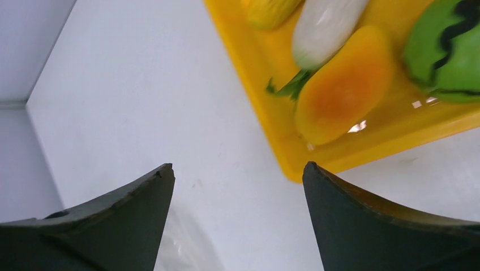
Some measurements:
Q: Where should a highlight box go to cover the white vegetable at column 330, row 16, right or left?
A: Right
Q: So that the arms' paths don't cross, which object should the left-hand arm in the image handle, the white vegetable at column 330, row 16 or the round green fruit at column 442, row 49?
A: The white vegetable
